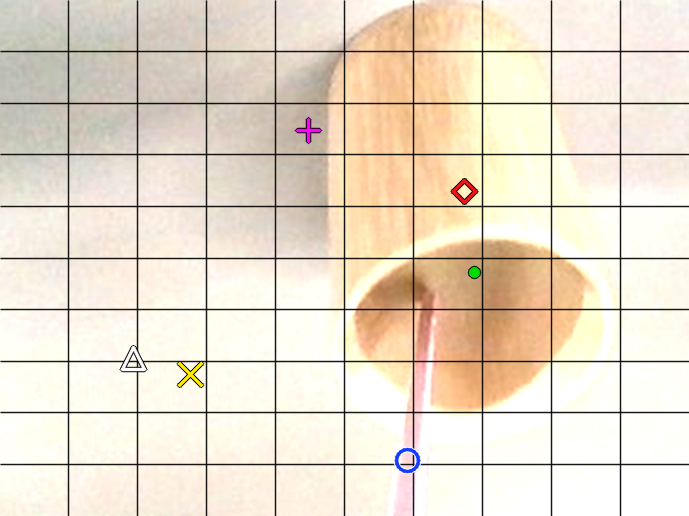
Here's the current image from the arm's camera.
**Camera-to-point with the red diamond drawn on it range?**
27.5 centimeters.

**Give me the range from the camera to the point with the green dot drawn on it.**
36.2 centimeters.

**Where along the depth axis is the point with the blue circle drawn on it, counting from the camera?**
22.3 centimeters.

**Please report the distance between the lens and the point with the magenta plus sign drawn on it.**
39.3 centimeters.

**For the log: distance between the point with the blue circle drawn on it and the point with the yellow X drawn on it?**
26.8 centimeters.

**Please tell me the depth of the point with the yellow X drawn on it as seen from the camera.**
47.7 centimeters.

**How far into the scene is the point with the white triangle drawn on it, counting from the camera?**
47.0 centimeters.

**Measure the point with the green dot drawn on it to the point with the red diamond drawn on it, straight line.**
9.1 centimeters.

